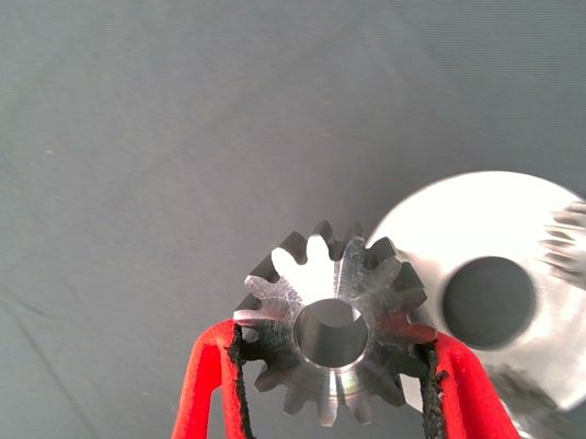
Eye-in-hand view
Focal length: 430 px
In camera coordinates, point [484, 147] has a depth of 8 inches.
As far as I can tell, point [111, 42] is 9 inches from the camera.
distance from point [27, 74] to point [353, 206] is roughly 8 inches
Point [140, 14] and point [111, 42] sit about 1 inch from each other.
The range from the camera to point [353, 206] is 9 inches.
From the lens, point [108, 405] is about 10 inches away.
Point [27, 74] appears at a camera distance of 9 inches.
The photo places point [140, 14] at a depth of 9 inches.
